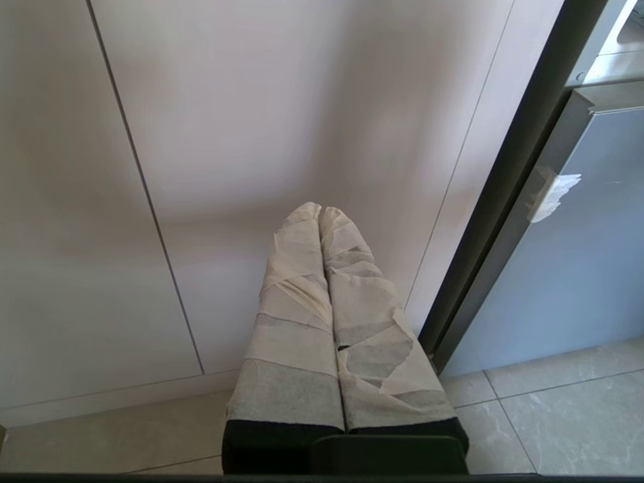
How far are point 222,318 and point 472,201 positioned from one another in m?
0.494

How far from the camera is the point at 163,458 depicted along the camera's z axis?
0.978 m

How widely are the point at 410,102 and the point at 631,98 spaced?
0.275 m

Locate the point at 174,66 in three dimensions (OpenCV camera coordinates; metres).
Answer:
(-0.156, -0.184, 0.462)

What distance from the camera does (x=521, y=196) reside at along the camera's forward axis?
73.1 cm

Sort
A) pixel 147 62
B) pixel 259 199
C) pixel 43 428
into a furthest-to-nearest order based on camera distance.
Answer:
pixel 43 428 → pixel 259 199 → pixel 147 62

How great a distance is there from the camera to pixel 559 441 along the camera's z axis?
3.639 ft

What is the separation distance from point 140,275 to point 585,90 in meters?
0.675

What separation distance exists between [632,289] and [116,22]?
1080 mm

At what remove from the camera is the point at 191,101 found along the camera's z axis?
49.5 cm

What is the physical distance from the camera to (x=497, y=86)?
612mm

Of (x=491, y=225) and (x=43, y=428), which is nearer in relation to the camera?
(x=491, y=225)

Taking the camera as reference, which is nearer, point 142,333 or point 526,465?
point 142,333

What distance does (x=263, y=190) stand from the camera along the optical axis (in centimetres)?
62.8

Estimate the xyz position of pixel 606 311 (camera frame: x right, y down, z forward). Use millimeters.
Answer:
(631, 157, 1074)

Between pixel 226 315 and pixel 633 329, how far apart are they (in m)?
1.033

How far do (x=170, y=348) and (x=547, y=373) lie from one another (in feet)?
3.140

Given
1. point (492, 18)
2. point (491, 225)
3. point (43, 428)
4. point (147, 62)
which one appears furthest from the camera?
point (43, 428)

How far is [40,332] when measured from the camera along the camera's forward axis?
0.728 m

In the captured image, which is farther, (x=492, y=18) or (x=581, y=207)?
(x=581, y=207)

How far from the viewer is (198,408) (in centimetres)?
106.1

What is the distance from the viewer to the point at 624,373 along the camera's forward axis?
124.4 cm

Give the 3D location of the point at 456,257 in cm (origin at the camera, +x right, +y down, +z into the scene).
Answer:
(26.9, 3.2, 94.7)
